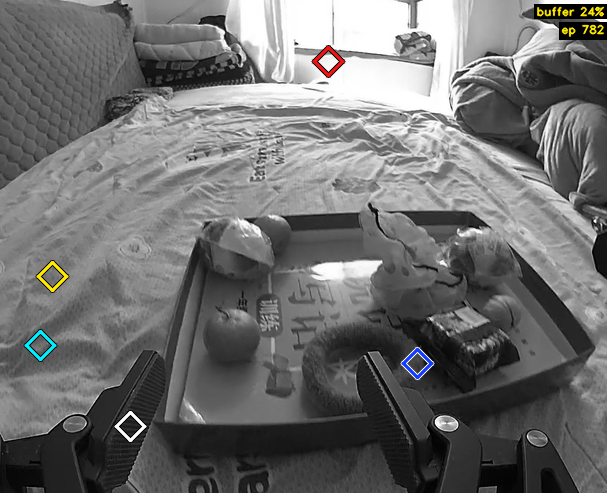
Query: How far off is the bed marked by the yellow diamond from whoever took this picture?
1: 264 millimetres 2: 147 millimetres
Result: 1
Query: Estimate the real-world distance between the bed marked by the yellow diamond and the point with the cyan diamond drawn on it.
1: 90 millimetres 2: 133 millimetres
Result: 1
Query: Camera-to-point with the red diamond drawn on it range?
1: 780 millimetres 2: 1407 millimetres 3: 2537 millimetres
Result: 3
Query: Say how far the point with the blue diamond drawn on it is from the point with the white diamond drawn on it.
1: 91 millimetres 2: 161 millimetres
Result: 2
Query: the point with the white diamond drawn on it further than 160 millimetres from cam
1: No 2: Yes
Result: 1
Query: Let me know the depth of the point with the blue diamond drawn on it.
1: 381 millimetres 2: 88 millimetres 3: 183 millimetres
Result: 3
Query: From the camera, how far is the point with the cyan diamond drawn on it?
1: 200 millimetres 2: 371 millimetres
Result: 1
